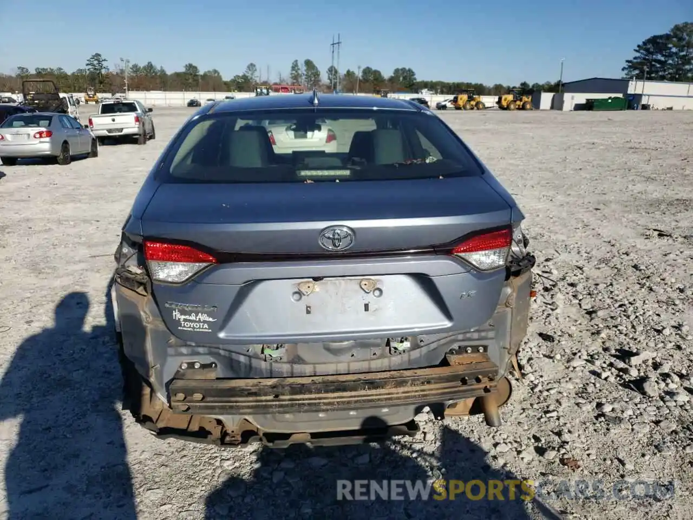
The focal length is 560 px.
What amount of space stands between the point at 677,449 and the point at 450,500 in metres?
1.33

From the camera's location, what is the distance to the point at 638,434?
316 cm

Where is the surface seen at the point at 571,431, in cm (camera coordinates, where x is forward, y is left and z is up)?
(320, -128, -98)

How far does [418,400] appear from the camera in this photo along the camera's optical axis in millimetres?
2387

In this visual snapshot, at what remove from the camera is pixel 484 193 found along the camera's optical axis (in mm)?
2562

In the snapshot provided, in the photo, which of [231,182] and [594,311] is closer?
[231,182]

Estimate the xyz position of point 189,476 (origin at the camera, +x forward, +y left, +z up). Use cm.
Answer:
(285, 80, -110)

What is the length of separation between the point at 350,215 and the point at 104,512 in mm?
1800

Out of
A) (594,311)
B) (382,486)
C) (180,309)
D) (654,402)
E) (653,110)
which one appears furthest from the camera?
(653,110)

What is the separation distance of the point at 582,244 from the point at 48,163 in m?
14.9

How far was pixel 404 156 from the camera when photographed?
304cm

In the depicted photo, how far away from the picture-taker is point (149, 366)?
242 centimetres

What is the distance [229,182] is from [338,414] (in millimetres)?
1184

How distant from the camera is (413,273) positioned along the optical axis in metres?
2.33

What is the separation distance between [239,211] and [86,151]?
652 inches

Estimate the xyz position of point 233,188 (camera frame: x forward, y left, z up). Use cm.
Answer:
(258, 52, 33)

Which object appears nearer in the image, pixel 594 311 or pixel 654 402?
pixel 654 402

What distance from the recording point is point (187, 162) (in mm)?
2971

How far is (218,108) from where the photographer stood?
144 inches

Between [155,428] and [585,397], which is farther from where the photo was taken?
[585,397]

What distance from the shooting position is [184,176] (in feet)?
9.10

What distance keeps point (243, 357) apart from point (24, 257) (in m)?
5.40

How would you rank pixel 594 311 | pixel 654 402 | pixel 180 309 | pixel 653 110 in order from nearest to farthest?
pixel 180 309, pixel 654 402, pixel 594 311, pixel 653 110
